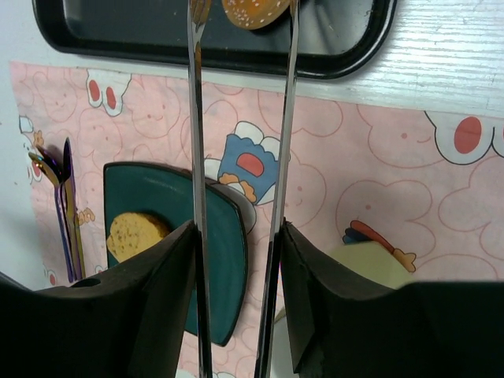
Input: Suppose you trimmed away the right half of the picture. Would most of the black tray at pixel x=342, y=33 remain?
Output: no
Input: Cropping away the half of the image with the part of the black tray at pixel x=342, y=33, which half would be kept, right or left?
Output: left
